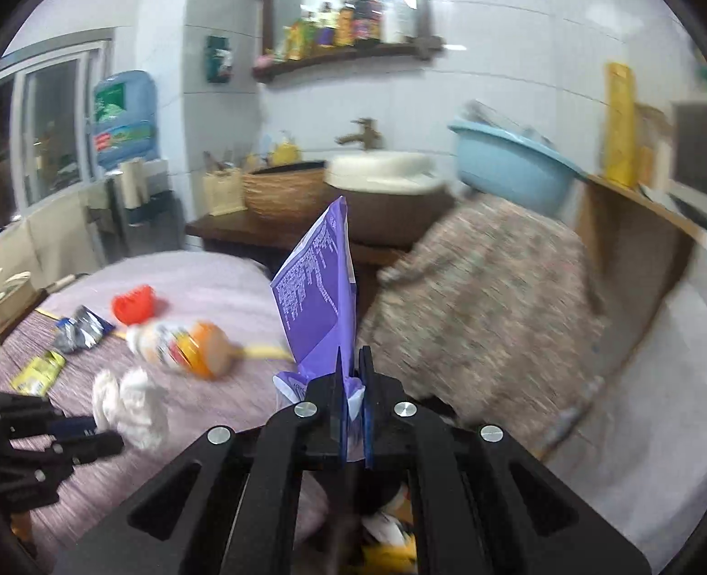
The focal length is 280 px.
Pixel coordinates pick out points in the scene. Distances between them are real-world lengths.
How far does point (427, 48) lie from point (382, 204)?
627 millimetres

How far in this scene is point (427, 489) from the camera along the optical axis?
0.163ft

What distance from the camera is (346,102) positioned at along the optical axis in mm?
850

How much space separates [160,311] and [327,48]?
3.067ft

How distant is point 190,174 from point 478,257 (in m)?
0.93

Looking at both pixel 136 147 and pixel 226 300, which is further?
pixel 136 147

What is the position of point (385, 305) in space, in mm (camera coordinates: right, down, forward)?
(73, 40, 635)

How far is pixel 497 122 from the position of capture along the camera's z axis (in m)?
0.50

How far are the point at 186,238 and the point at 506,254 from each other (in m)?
1.08

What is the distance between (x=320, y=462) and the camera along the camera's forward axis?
0.218 ft

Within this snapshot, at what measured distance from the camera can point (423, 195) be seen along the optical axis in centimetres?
49.1

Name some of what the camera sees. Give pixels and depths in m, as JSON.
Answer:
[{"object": "purple plastic packet", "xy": [318, 290], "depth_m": 0.158}]

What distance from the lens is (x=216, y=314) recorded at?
37.8 cm

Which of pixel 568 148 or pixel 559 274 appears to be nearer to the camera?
pixel 559 274

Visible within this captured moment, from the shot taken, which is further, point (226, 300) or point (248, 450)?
point (226, 300)

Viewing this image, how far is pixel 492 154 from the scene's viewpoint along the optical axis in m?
0.46

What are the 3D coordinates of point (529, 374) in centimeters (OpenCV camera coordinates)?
(40.1, 19.9, 52.8)

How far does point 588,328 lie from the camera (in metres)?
0.46
